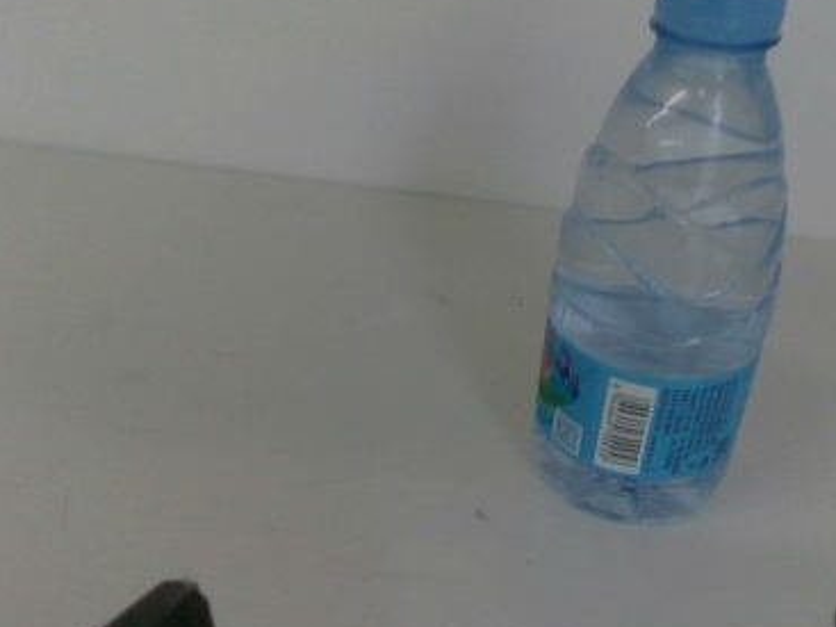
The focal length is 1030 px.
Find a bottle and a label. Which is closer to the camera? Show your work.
Bottle: pixel (666, 274), depth ≈ 28.3 cm
Label: pixel (645, 425), depth ≈ 31.3 cm
Compare the depths: 28.3 < 31.3
Closer to the camera: bottle
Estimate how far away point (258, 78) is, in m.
0.495
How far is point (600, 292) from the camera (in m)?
0.296
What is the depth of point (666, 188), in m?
0.269
